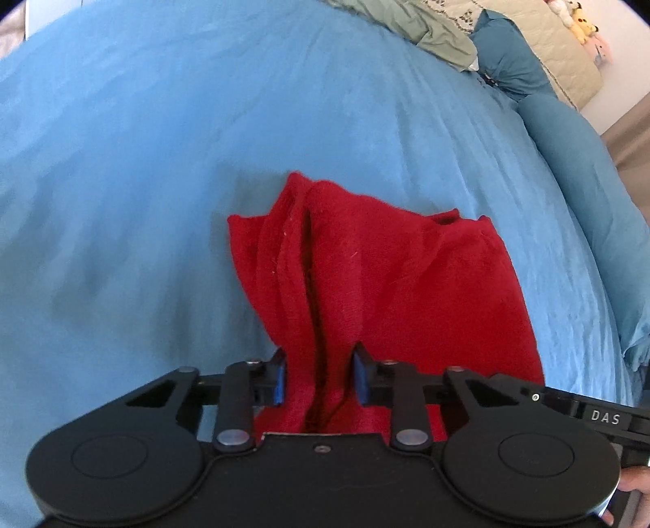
depth of point column 536, row 457
46 mm.
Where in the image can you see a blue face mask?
Can't see any blue face mask.
Is the blue bed sheet at column 162, row 162 less than 100 mm away from where the picture was taken? (yes/no)
No.
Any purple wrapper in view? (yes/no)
No.
